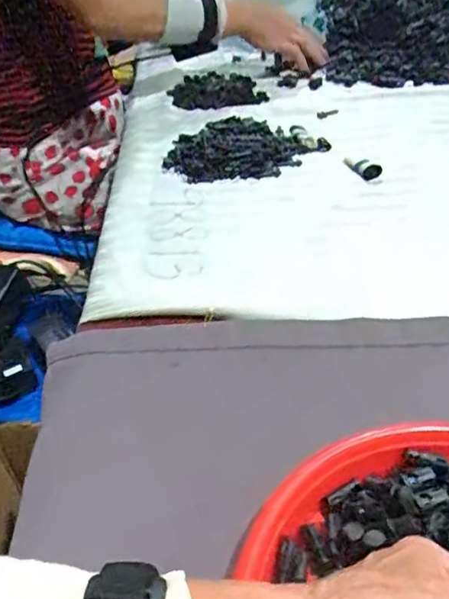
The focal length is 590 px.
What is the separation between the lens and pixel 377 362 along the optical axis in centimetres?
48.0

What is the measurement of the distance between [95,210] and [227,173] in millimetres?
334

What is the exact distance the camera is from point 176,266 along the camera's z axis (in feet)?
1.868

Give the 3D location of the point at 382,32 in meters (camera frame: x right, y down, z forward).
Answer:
(0.246, -0.419, 0.932)

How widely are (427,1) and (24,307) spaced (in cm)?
81.8

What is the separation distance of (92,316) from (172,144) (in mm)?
315

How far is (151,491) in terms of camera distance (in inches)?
19.25

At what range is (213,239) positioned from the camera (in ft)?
1.978

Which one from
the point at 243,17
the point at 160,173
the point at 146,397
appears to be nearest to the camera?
the point at 146,397

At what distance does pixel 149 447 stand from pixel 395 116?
0.536 m

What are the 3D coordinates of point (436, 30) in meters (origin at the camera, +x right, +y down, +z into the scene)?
(0.323, -0.411, 0.915)

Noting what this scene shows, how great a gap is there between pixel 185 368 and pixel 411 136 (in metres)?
0.436

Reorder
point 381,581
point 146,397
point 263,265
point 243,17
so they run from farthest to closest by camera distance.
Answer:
1. point 243,17
2. point 263,265
3. point 146,397
4. point 381,581

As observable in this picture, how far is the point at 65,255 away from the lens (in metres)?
0.983

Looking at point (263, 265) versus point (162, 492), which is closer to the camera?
point (162, 492)

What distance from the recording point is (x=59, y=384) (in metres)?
0.472

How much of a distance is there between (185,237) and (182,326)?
13.6 cm

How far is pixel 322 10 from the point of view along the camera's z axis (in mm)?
1018

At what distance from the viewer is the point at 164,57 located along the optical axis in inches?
35.26

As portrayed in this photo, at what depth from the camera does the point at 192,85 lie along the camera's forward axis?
35.53 inches

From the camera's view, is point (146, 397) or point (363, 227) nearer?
point (146, 397)

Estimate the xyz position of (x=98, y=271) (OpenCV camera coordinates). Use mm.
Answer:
(-123, -27, 565)
